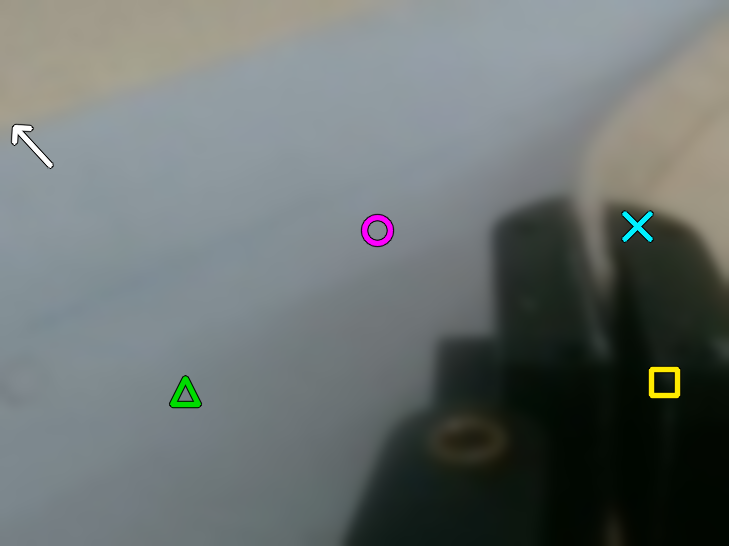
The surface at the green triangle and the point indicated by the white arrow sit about 0.044 metres from each other.
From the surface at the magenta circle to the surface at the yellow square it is 0.063 metres.
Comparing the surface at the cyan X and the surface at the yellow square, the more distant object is the surface at the cyan X.
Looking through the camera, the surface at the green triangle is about 0.120 metres away.
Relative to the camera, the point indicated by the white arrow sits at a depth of 0.135 metres.
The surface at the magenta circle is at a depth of 0.131 metres.
